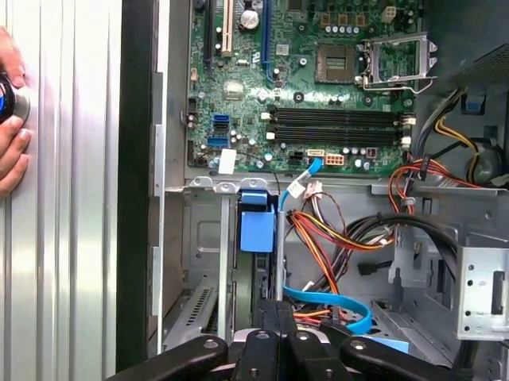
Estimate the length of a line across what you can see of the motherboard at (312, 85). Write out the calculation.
Real size ≈ 23.7 cm
Edge pixels: (189, 81), (411, 89)
Size in the image = √((411 − 189)² + (89 − 81)²) = 222 px
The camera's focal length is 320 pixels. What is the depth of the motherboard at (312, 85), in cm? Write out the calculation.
Distance from the camera = focal length × real size ÷ size in the image = 320 × 23.7 ÷ 222 = 34.2 cm
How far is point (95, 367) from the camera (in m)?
0.38
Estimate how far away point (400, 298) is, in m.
0.36
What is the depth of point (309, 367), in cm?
9.1
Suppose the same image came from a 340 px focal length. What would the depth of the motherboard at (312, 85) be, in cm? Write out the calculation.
Distance from the camera = focal length × real size ÷ size in the image = 340 × 23.7 ÷ 222 = 36.3 cm
